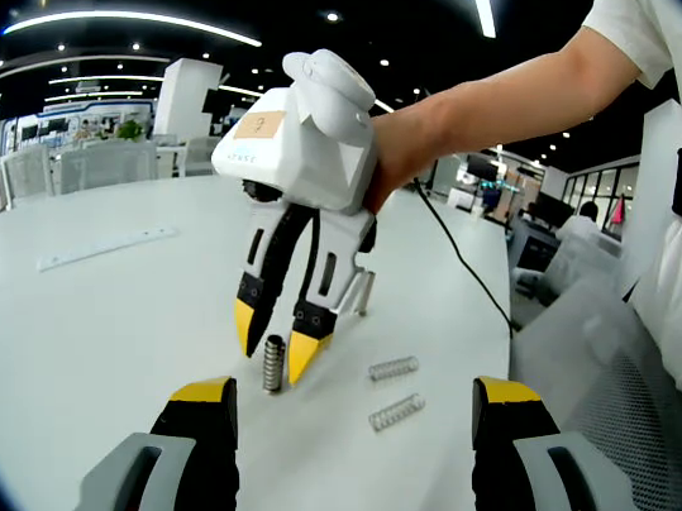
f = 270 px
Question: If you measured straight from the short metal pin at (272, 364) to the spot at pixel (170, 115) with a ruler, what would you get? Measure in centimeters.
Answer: About 598.0 cm.

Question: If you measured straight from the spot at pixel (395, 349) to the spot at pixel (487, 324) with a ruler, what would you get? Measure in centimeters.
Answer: About 19.4 cm.

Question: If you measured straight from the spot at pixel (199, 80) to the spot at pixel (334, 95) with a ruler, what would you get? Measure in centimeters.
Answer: About 630.2 cm.

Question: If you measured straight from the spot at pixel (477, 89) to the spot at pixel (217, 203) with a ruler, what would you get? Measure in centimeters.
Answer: About 67.9 cm.

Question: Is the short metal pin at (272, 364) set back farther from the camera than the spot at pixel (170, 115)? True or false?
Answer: False.

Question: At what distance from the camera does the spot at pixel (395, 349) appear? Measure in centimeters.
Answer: About 28.6 cm.

